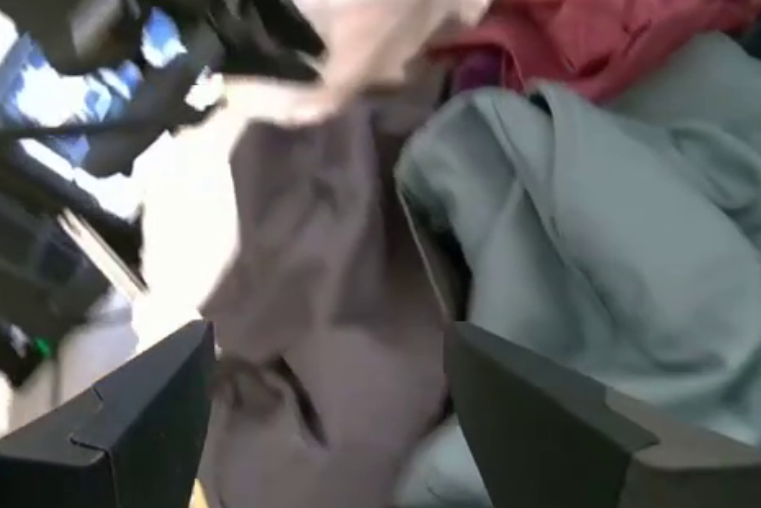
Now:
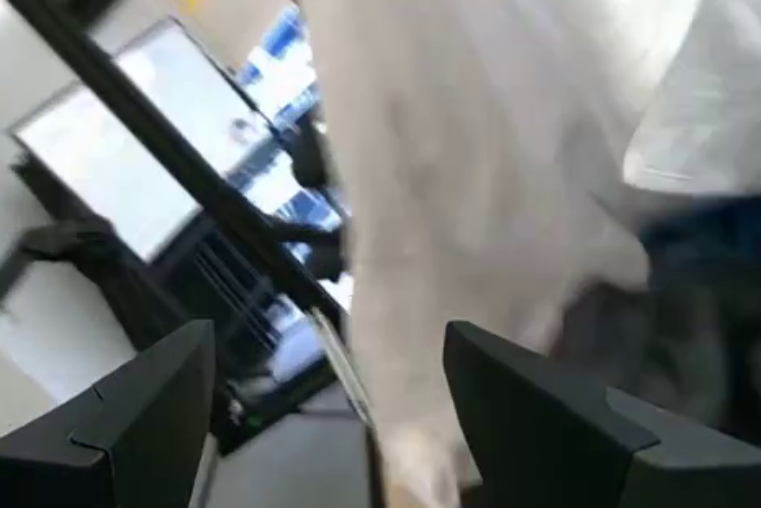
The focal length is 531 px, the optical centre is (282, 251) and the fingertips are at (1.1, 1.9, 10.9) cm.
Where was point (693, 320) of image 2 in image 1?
[349, 145]
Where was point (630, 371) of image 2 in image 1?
[303, 209]
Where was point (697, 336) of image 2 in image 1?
[351, 162]
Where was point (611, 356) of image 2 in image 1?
[286, 198]
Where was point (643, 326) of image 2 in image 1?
[313, 161]
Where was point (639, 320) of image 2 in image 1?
[309, 155]
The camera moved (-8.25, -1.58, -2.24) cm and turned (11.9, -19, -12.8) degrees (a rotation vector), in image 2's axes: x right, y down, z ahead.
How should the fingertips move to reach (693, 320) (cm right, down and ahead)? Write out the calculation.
Match in image 1: (349, 145)
Lens distortion: small
Without the rotation = (349, 145) rotated by (-11.9, 19, 12.8) degrees = (551, 291)
Parallax in x = 551 − 693 = -142 px
Pixels from centre = 551 − 282 = 269 px
Depth = (focal length × move right − pixels from centre × move ahead) / parallax = (531 × (-8.25) − 269 × (-2.24)) / (-142) = (-4380.75 − (-602.56)) / (-142) = -3778.19 / (-142) = 26.6 cm
Right of the camera ≈ 20.8 cm
Down from the camera ≈ 3.5 cm
Offset = (right, down, depth) − fingertips = (20.8, 3.5, 26.6) − (1.1, 1.9, 10.9) = (19.7, 1.6, 15.7) cm
Is that point where the fingertips would close? no
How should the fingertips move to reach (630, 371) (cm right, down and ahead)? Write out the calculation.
Match in image 1: (303, 209)
Lens distortion: small
Without the rotation = (303, 209) rotated by (-11.9, 19, 12.8) degrees = (485, 348)
Parallax in x = 485 − 630 = -145 px
Pixels from centre = 485 − 282 = 203 px
Depth = (focal length × move right − pixels from centre × move ahead) / parallax = (531 × (-8.25) − 203 × (-2.24)) / (-145) = (-4380.75 − (-454.72)) / (-145) = -3926.03 / (-145) = 27.1 cm
Right of the camera ≈ 18.0 cm
Down from the camera ≈ 6.1 cm
Offset = (right, down, depth) − fingertips = (18.0, 6.1, 27.1) − (1.1, 1.9, 10.9) = (16.9, 4.2, 16.2) cm
Is that point where the fingertips would close? no
